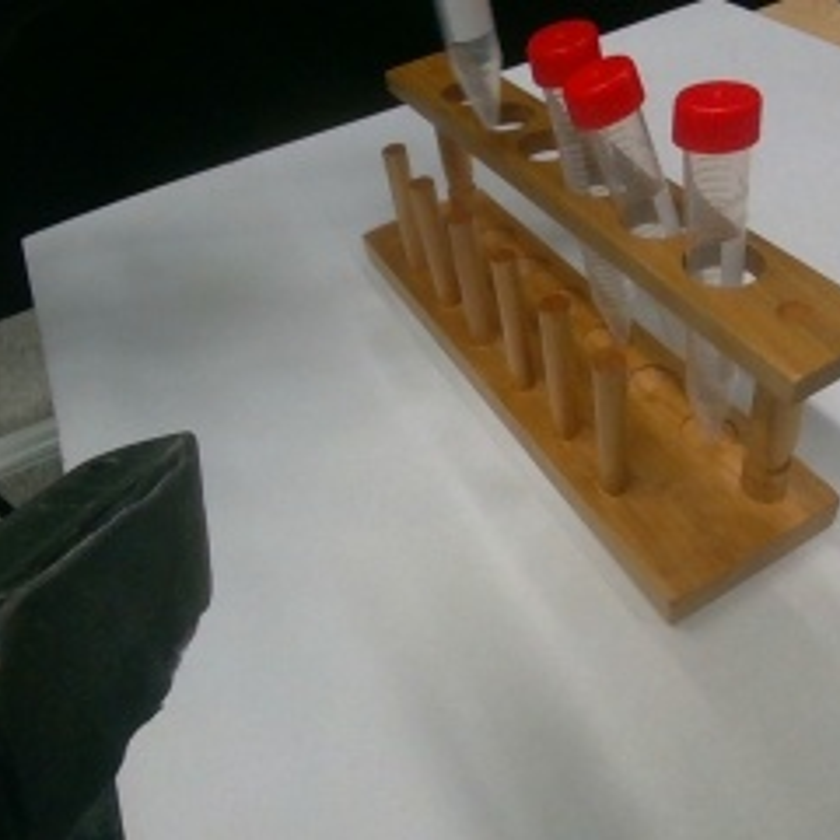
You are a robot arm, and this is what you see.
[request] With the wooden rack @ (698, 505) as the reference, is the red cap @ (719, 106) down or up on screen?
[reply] up
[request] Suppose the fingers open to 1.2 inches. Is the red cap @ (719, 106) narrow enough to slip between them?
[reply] yes
